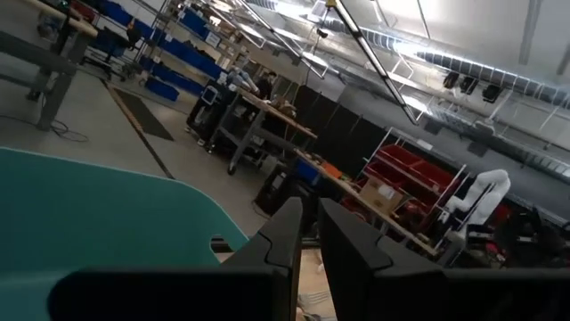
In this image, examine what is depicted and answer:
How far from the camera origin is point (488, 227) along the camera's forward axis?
586 mm

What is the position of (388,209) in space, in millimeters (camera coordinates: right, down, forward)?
(999, 449, 2824)

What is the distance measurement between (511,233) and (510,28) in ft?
10.83

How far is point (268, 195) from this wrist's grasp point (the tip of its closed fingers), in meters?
3.35

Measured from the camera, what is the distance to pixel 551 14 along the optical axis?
2513mm

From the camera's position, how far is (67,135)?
2.32 metres

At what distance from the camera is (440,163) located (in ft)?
13.95

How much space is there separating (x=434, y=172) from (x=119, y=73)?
512.6cm

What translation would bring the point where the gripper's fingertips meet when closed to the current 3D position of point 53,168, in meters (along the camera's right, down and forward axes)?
(-0.206, -0.014, 0.131)

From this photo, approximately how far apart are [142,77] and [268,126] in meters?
2.59

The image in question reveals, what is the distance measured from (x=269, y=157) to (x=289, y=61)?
5.581 ft

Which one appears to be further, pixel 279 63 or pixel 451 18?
pixel 279 63

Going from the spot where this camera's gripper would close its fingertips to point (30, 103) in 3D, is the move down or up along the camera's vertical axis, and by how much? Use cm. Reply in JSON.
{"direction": "up", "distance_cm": 52.3}

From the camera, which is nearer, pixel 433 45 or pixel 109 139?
pixel 109 139

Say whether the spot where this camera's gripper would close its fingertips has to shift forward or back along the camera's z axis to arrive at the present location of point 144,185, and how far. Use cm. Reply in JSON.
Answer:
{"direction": "forward", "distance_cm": 19.6}

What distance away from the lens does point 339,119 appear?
422.3 cm

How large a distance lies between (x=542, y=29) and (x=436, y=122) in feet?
6.39

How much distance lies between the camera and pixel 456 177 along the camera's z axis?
3.74 m

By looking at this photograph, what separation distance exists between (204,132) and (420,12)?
128.07 inches

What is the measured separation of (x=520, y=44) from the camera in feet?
9.56

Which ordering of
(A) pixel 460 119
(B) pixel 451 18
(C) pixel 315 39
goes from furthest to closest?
(C) pixel 315 39 > (A) pixel 460 119 > (B) pixel 451 18

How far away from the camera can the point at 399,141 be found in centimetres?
455.8

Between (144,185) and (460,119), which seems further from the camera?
(460,119)

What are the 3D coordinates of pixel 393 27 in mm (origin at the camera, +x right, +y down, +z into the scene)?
(1394, -1781, 3755)

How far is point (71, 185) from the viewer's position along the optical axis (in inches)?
10.04

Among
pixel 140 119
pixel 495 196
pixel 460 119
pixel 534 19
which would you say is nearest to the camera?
pixel 495 196

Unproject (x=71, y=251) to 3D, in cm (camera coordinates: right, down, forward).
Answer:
(-21.1, 8.7, 27.9)
